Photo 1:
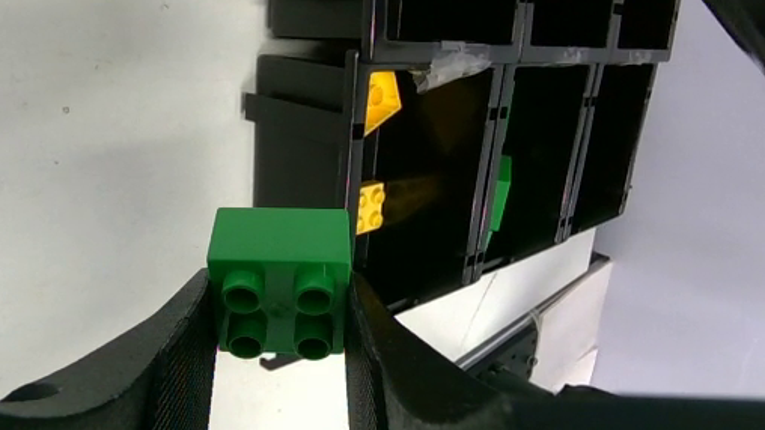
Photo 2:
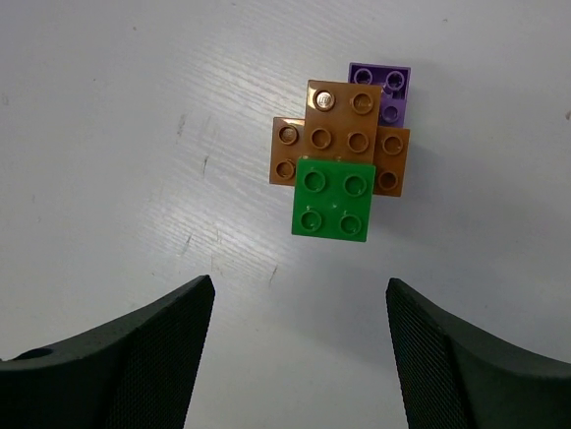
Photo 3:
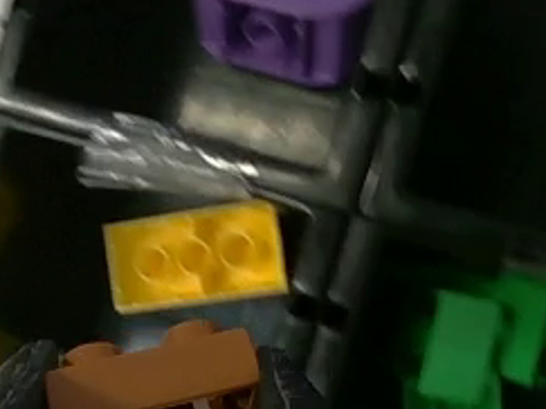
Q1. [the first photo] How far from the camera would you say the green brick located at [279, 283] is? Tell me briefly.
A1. It's about 0.128 meters away.

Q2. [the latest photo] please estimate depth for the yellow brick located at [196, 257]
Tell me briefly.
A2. Estimated at 0.310 meters.

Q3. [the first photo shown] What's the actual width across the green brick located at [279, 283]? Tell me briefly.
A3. It measures about 0.030 meters.

